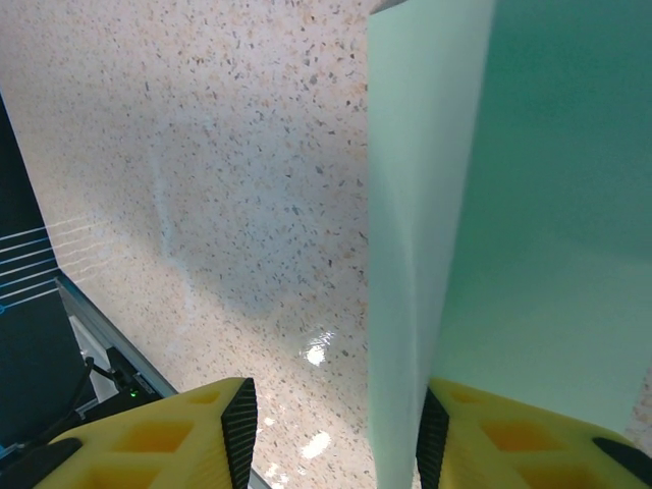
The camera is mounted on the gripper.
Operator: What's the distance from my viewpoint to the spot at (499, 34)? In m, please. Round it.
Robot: 0.10 m
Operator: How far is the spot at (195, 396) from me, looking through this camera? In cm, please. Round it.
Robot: 8 cm
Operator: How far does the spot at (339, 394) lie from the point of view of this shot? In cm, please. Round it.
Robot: 21 cm
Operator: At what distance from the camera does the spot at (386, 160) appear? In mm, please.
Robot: 142 mm
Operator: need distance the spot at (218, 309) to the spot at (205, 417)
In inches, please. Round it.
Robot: 9 in
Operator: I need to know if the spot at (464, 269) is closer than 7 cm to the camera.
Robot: no
